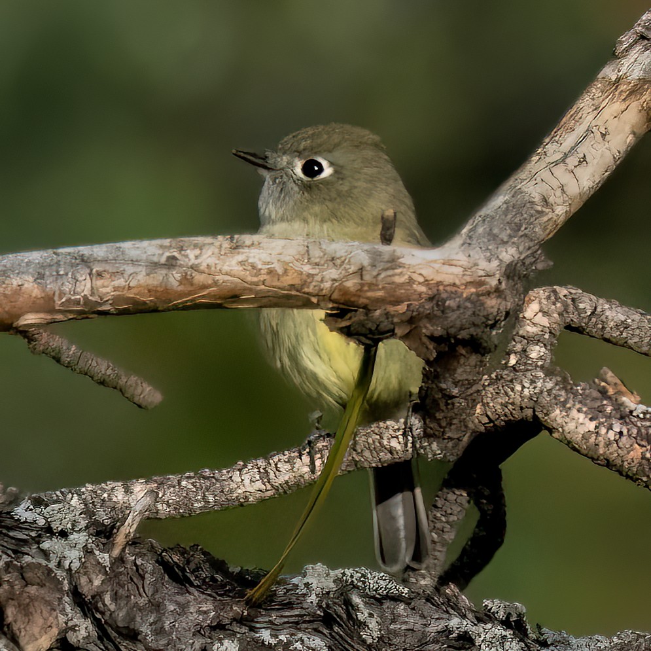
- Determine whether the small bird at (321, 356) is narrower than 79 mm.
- Yep.
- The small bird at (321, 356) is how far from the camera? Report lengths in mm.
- 320 mm.
